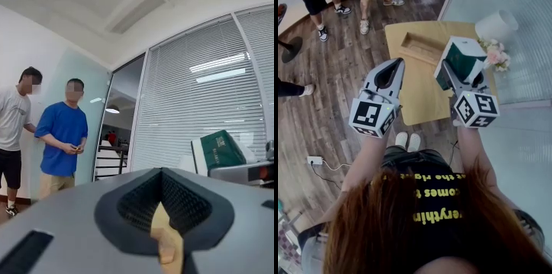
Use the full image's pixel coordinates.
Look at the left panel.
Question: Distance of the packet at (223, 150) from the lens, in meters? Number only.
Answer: 0.17

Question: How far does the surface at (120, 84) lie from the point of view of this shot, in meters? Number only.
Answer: 2.18

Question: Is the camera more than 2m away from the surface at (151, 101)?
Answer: No

